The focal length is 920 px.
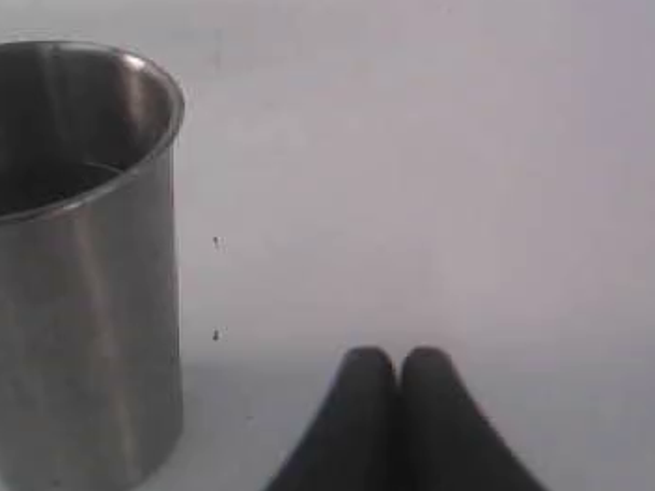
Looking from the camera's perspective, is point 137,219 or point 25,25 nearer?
point 137,219

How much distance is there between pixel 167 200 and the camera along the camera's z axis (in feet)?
0.85

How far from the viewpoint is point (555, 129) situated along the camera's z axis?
481mm

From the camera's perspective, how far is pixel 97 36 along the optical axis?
561mm

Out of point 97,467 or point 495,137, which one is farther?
point 495,137

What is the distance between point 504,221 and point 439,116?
9.6 cm

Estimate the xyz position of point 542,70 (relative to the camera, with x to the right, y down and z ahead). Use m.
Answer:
(0.127, -0.104, 0.535)

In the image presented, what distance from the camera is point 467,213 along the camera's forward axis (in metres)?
0.42

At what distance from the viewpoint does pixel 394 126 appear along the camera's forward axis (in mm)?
485

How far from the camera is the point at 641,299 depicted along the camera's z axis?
0.38m

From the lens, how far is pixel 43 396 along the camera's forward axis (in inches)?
10.53

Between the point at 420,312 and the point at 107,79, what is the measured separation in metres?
0.16

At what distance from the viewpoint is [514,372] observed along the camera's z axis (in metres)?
0.35

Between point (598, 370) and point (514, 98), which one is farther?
point (514, 98)

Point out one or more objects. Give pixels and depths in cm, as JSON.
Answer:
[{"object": "steel cup", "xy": [25, 258], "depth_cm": 22.7}]

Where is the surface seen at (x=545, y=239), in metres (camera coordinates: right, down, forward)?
(0.098, -0.002, 0.409)

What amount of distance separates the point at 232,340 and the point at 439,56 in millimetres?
260

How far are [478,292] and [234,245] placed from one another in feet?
0.36
